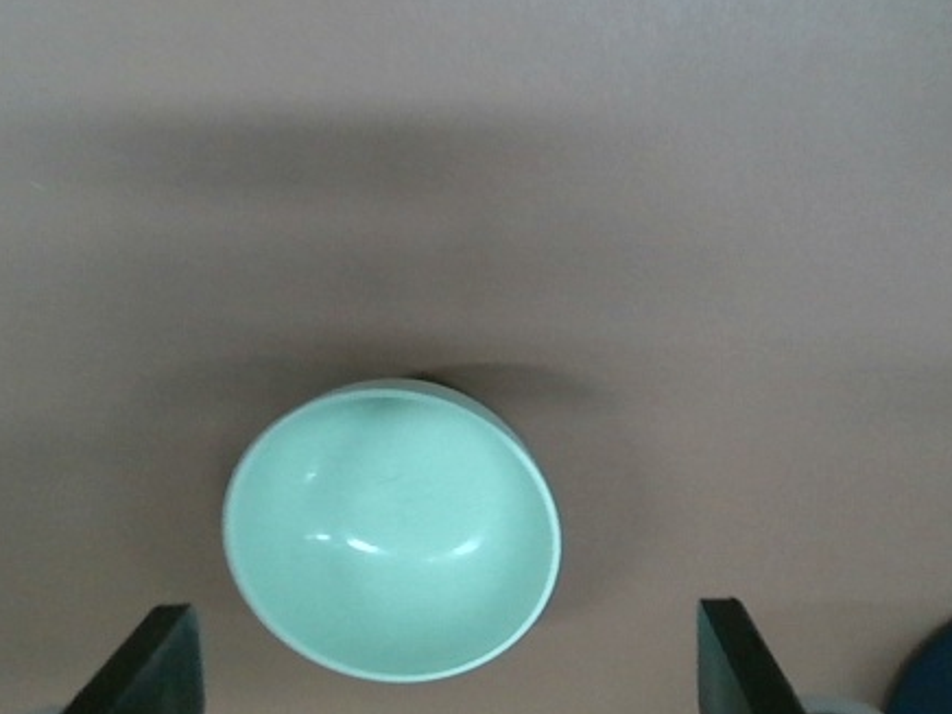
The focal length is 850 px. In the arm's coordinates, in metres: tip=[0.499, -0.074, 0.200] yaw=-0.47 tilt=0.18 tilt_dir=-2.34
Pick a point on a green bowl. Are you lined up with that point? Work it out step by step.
Green bowl: at (394, 525)
Spot straight below the gripper: (502, 308)
Gap right in the image ≈ -0.050 m
Gap up in the image ≈ -0.102 m
Image right, in the arm's axes = (cos(yaw), sin(yaw)) = (cos(-0.47), sin(-0.47)) = (0.892, -0.453)
Image up, in the arm's axes = (-sin(yaw), cos(yaw)) = (0.453, 0.892)
Move = gap right · image right + gap up · image up = -0.050 · (0.892, -0.453) + (-0.102) · (0.453, 0.892) = (-0.091, -0.068) m
Goal = tip + move = (0.499, -0.074) + (-0.091, -0.068) = (0.408, -0.142) m
Length of the move = √((-0.091)² + (-0.068)²) = 0.114 m
Lined up (within 0.02 m)? 0.114 ≥ 0.02, so no
